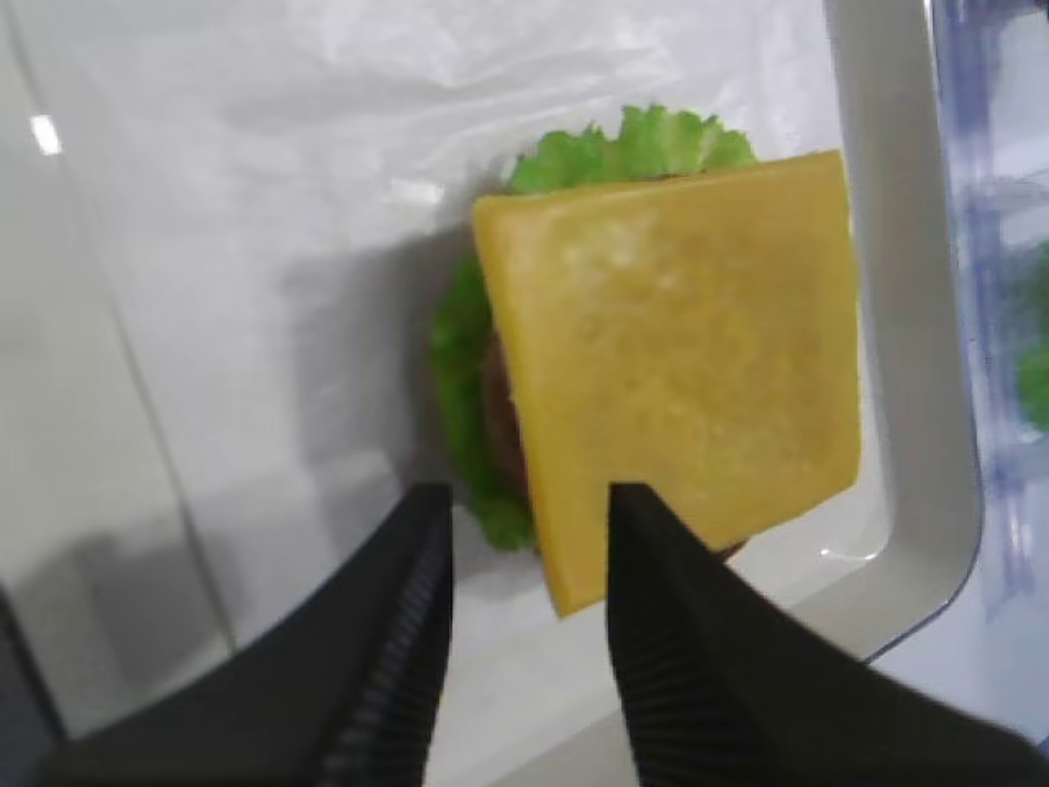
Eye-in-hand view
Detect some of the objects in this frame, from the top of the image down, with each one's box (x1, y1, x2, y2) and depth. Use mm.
1. white tray: [0, 0, 979, 785], 167 mm
2. green lettuce: [429, 105, 757, 549], 184 mm
3. yellow cheese slice: [474, 152, 861, 615], 169 mm
4. brown burger patty: [482, 331, 744, 559], 161 mm

